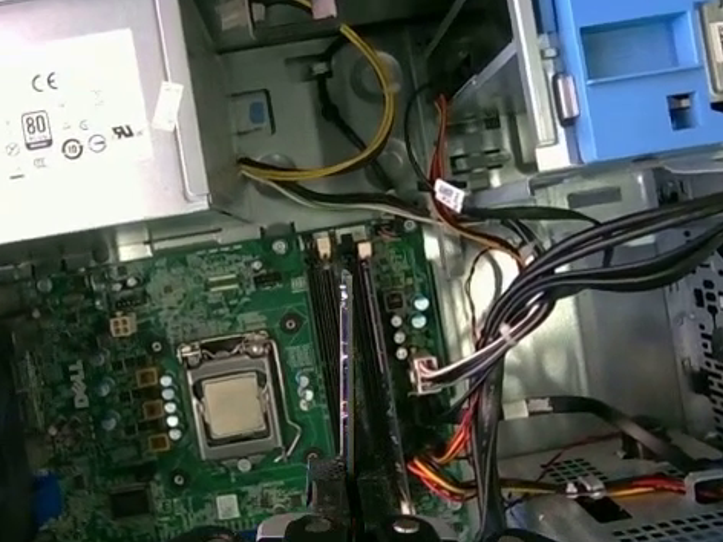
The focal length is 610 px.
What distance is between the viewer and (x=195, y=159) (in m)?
0.189

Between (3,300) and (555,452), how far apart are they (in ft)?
1.026

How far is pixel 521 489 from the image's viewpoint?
11.80 inches

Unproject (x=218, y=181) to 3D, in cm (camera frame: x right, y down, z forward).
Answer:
(-5.2, -3.3, 21.8)

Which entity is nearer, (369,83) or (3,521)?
(3,521)

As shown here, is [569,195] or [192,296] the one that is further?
[192,296]

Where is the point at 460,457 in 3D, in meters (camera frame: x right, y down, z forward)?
(0.047, 0.090, 0.302)

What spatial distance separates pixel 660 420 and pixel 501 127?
0.642 ft

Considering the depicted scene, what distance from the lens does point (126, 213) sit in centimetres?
18.8

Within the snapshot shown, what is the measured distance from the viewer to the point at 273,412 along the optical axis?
1.090 ft

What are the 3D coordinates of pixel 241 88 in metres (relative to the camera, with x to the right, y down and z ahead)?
(-0.068, -0.104, 0.337)

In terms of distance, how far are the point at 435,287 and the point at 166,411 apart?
6.49 inches

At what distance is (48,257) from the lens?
0.324m

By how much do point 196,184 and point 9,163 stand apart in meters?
0.060

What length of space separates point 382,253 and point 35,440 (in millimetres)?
216

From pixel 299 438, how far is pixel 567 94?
0.229m

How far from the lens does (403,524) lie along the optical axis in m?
0.117

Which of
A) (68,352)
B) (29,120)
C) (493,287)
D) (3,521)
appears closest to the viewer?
(29,120)

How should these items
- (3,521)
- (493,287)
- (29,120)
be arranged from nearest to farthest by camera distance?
(29,120) → (3,521) → (493,287)

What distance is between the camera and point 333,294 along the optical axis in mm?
330

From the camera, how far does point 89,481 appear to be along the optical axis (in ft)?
1.075

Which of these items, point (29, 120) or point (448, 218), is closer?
point (29, 120)

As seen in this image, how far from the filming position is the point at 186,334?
0.330 meters
